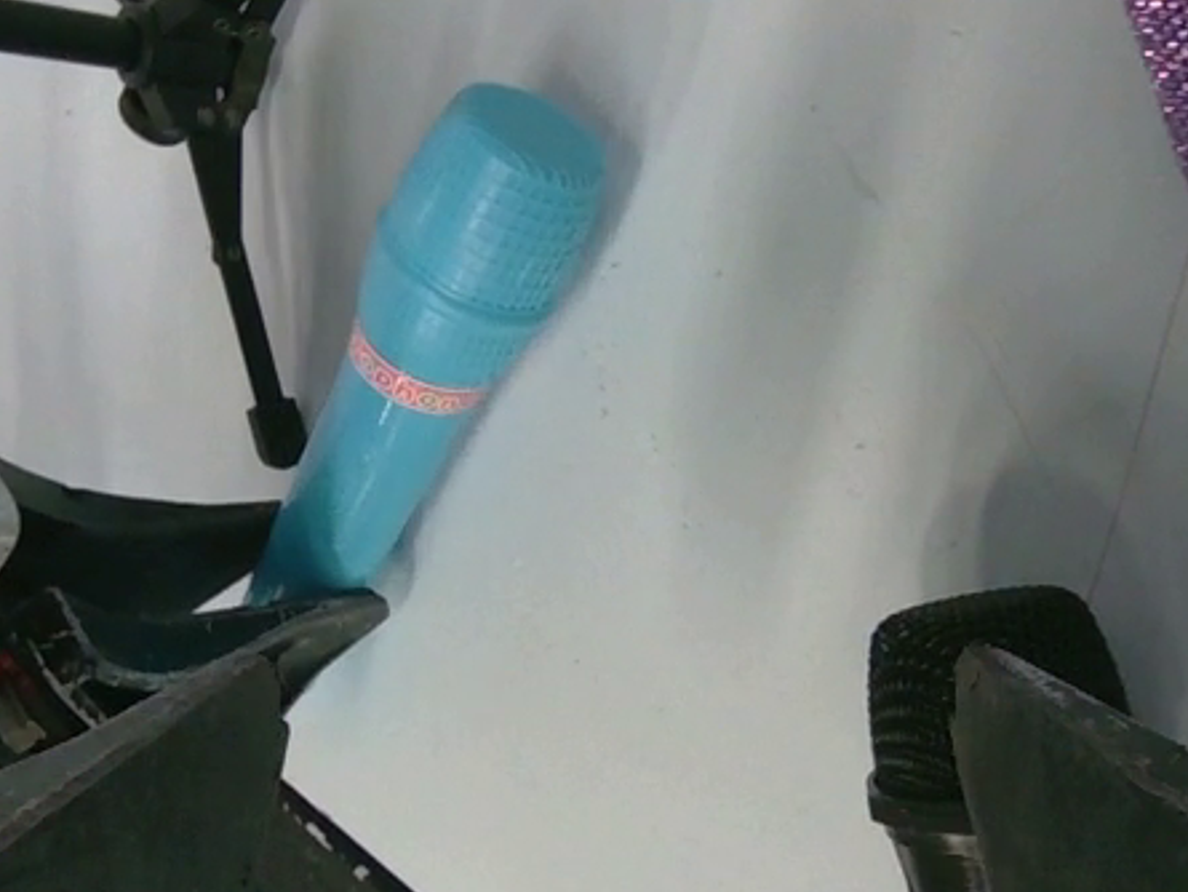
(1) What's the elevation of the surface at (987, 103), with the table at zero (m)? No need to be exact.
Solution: 0.00 m
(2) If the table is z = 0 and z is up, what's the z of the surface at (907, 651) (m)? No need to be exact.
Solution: 0.04 m
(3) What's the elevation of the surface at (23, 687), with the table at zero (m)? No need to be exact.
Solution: 0.13 m
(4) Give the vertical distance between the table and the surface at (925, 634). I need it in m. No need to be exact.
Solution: 0.04 m
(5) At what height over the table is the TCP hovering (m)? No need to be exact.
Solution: 0.11 m
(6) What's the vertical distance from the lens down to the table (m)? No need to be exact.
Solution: 0.22 m
